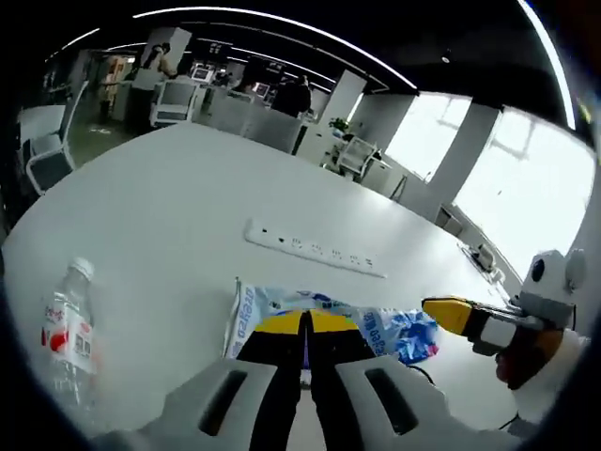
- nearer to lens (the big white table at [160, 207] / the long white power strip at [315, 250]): The big white table
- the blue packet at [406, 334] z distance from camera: 24.9 cm
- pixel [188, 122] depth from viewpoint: 67.8 cm
